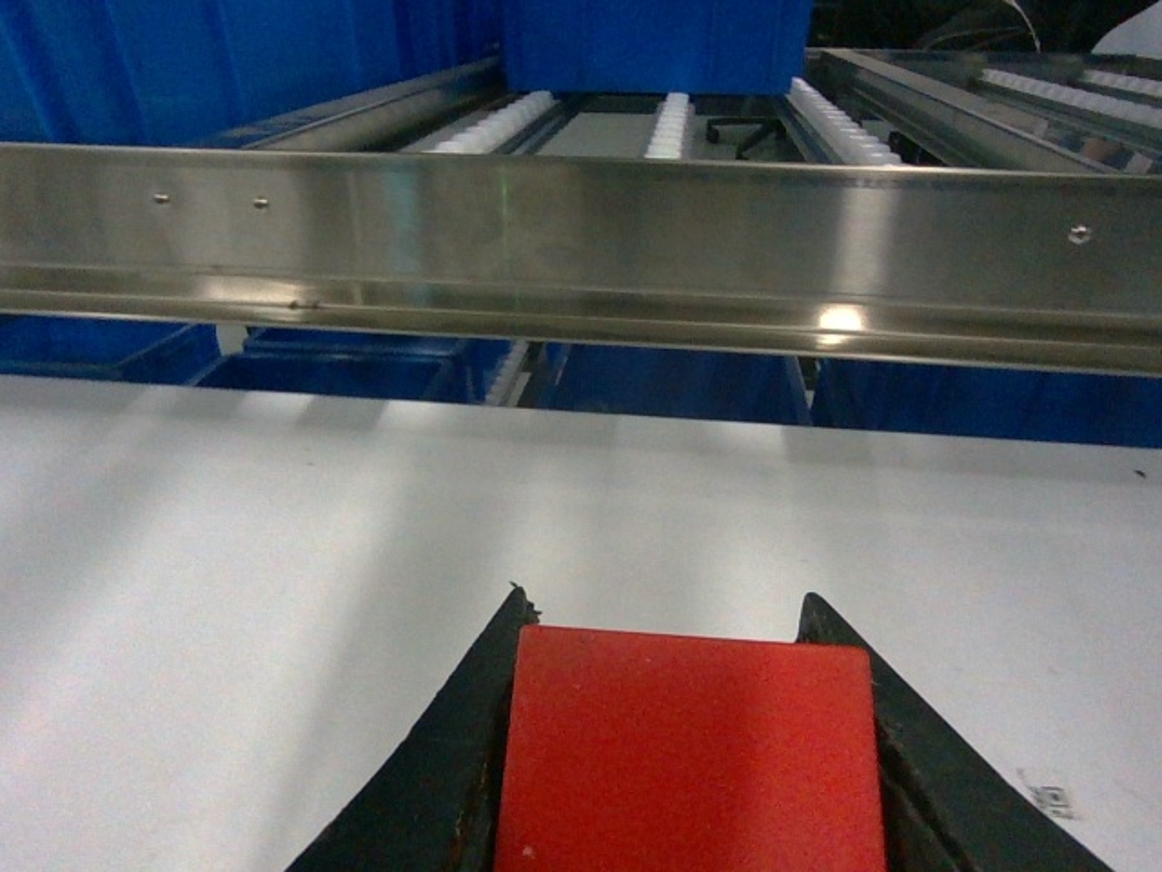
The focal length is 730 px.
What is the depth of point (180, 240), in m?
0.398
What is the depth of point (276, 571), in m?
0.397
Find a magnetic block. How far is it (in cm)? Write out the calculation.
Pixel: (667, 753)
Endpoints: (509, 749), (874, 749)
Apparent size = 874 - 509 = 365 px
True size: about 3.6 cm
Depth = focal length * true size / apparent size = 730 * 3.6 / 365 = 7.2 cm
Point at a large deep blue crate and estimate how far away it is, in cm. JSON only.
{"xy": [910, 400], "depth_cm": 77.6}
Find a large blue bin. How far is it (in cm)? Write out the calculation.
Pixel: (567, 31)
Endpoints: (503, 47), (803, 47)
Apparent size = 803 - 503 = 300 px
True size: about 31.8 cm
Depth = focal length * true size / apparent size = 730 * 31.8 / 300 = 77.4 cm
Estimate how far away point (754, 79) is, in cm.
78.2
